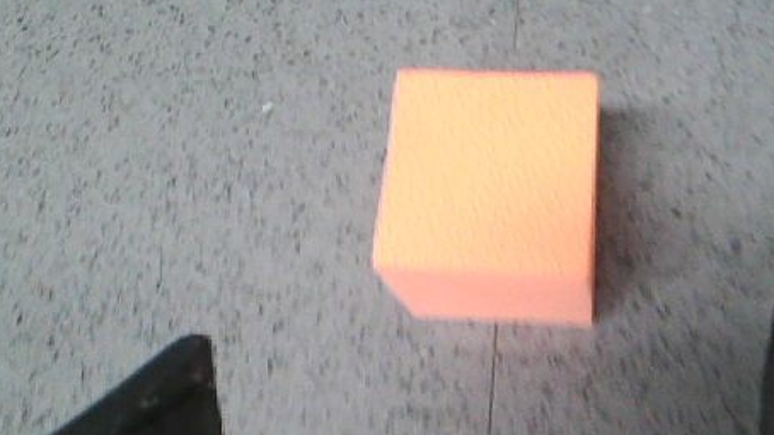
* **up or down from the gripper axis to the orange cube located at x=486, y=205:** Down.
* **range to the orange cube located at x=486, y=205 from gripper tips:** 117 millimetres.
